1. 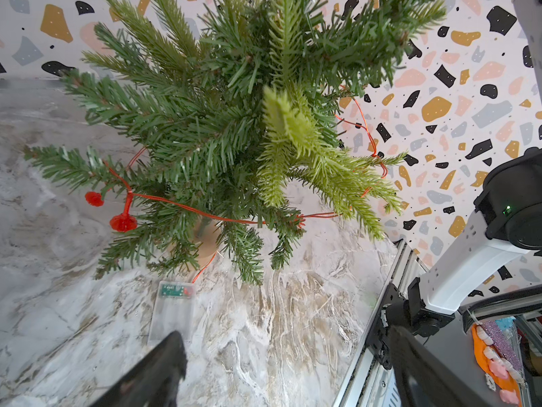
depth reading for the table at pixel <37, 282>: 29.5 centimeters
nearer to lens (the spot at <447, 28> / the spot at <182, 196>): the spot at <182, 196>
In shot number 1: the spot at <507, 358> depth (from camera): 63.7 centimeters
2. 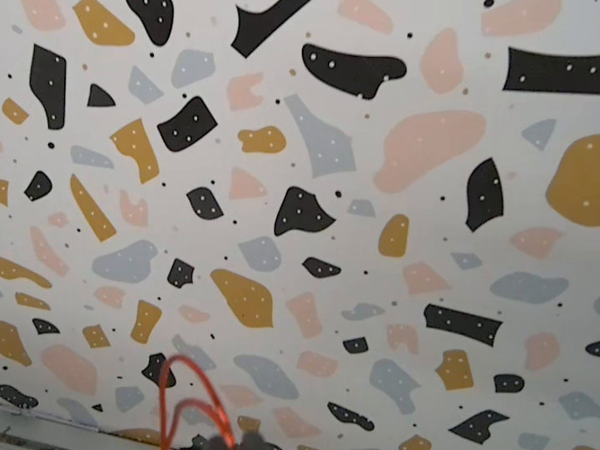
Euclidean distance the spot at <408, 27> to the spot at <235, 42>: 10.1 centimeters
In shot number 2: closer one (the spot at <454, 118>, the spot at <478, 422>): the spot at <454, 118>
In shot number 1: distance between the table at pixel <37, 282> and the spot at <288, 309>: 35.1 centimeters
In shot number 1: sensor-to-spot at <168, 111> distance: 18.5 centimeters
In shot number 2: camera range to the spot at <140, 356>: 50.4 centimeters
